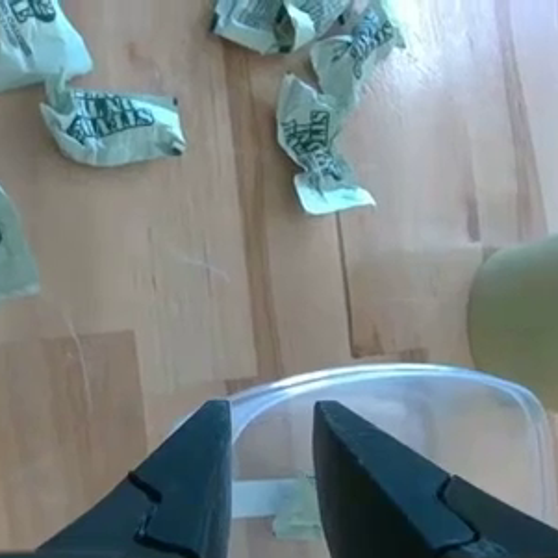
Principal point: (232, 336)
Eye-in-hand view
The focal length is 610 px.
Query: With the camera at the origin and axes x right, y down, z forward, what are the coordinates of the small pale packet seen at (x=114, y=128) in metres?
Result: (-0.034, -0.060, 0.179)
